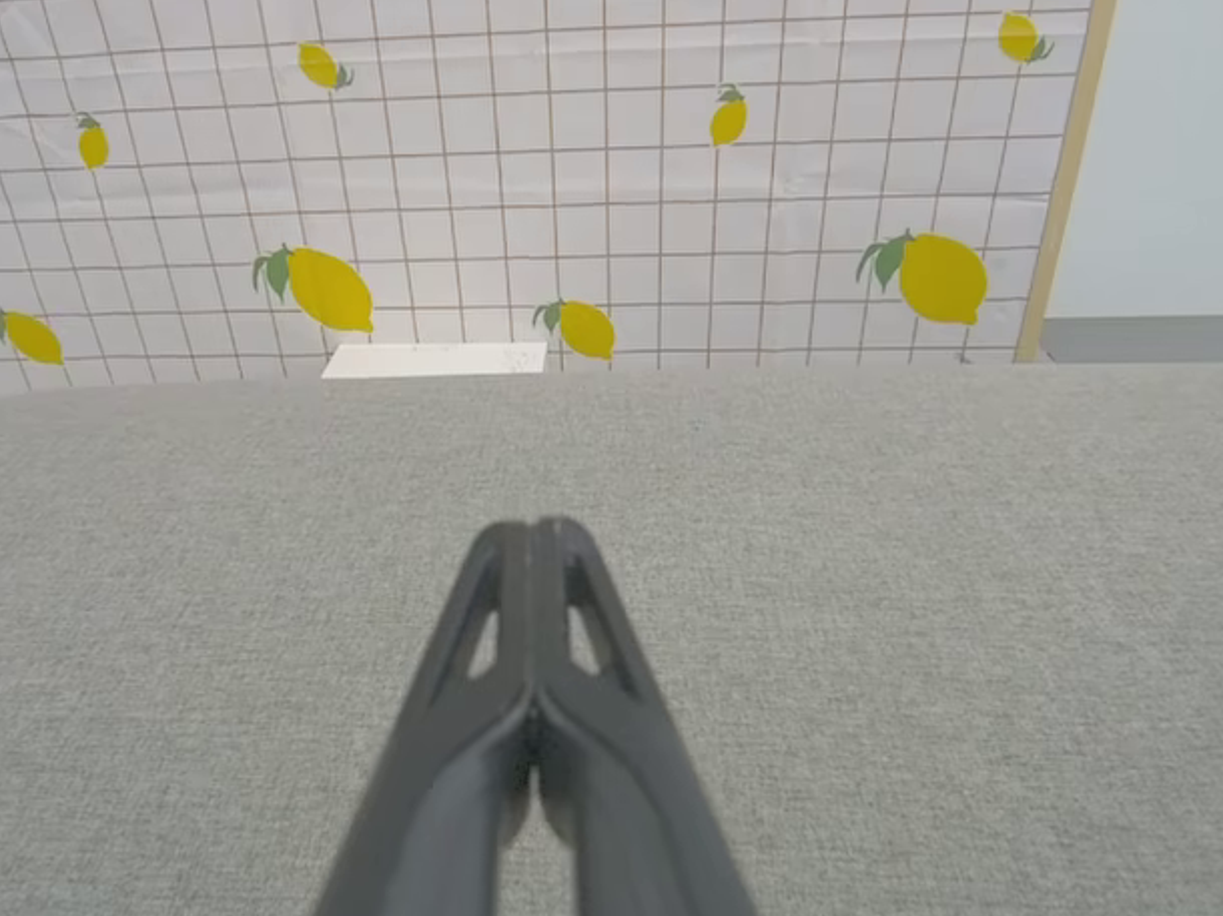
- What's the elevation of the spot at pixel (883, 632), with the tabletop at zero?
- Its height is 0.0cm.
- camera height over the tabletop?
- The camera is at 21.1cm.
